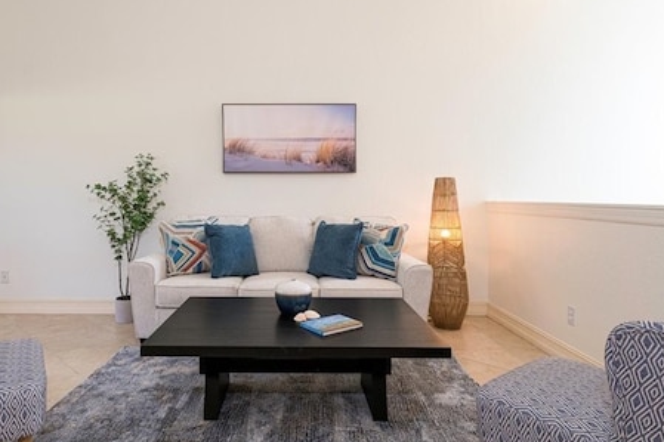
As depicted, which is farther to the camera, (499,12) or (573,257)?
(499,12)

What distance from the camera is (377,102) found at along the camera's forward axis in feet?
13.0

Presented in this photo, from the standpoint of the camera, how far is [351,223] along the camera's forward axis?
11.6 ft

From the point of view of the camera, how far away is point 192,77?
3851mm

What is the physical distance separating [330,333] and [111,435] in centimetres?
109

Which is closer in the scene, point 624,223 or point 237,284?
point 624,223

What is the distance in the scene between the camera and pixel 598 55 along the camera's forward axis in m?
4.06

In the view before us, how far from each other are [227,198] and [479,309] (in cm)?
253

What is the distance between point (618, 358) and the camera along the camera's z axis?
1275mm

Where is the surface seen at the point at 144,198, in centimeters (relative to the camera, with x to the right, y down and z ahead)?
(-164, -20, 366)

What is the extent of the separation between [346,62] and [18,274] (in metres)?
3.60

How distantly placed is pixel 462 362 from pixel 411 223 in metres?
1.39

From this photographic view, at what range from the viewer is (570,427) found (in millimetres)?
1416

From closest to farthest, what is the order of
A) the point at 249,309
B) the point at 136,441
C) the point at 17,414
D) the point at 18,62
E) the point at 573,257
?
the point at 17,414
the point at 136,441
the point at 249,309
the point at 573,257
the point at 18,62

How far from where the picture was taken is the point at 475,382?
2.68 meters

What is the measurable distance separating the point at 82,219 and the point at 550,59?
4506mm

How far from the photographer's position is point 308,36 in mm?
3888

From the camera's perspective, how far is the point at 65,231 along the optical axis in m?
3.85

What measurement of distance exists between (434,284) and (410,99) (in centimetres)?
165

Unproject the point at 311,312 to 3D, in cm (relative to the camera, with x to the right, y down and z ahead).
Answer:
(-11, 47, 228)

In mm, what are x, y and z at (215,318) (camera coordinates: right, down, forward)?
(-612, 505, 2245)

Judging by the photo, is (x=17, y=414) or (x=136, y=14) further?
(x=136, y=14)

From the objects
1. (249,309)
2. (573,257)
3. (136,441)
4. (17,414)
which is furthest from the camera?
(573,257)
